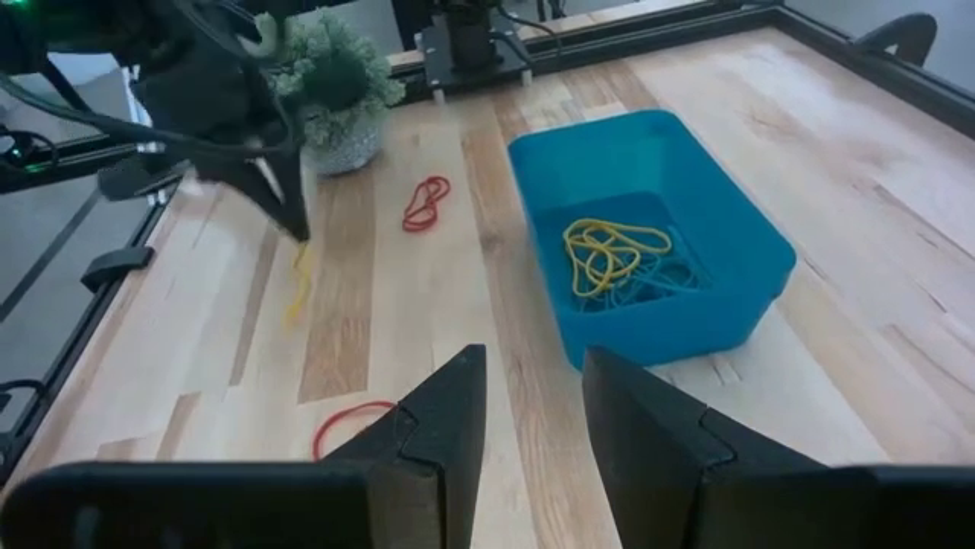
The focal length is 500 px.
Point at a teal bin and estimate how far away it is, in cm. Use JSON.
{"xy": [625, 170], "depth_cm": 39.8}
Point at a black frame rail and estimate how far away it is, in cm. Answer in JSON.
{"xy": [675, 28], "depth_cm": 60.4}
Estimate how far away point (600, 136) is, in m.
0.38
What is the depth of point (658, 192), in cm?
40.0
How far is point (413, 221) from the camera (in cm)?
43.1
